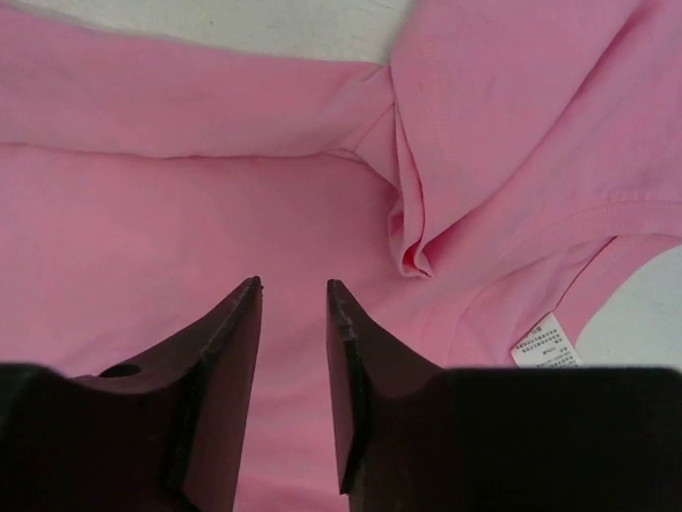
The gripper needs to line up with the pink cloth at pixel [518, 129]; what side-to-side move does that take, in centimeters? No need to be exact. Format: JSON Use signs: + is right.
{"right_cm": 10}

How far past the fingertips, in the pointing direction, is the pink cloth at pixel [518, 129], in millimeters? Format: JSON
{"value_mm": 93}

